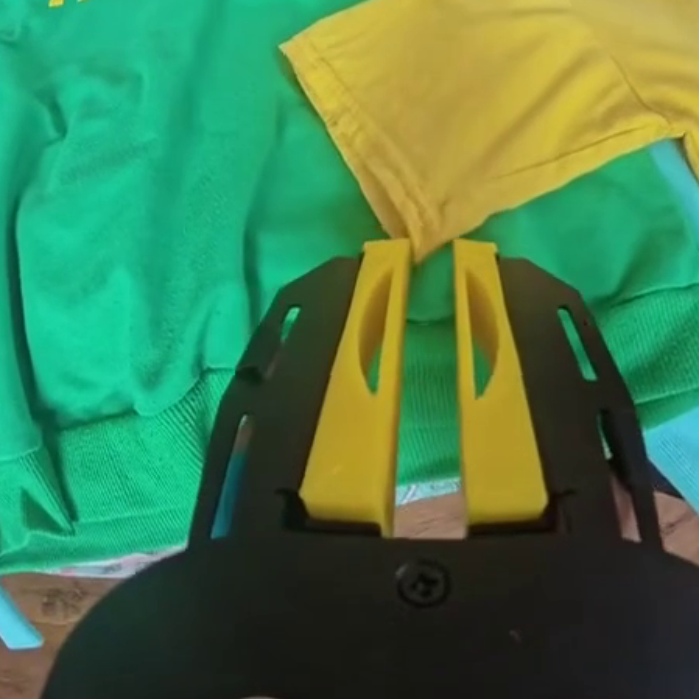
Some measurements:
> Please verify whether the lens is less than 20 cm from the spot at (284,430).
Yep
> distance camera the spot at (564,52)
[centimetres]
Approximately 23.0 cm
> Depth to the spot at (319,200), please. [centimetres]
Approximately 25.2 cm
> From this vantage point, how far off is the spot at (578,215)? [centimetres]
Approximately 23.2 cm
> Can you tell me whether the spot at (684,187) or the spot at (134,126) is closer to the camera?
The spot at (684,187)
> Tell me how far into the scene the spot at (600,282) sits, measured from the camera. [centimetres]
Approximately 22.1 cm
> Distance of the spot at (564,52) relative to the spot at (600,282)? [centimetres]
Approximately 16.9 cm
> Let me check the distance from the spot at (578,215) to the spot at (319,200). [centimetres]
Approximately 15.9 cm
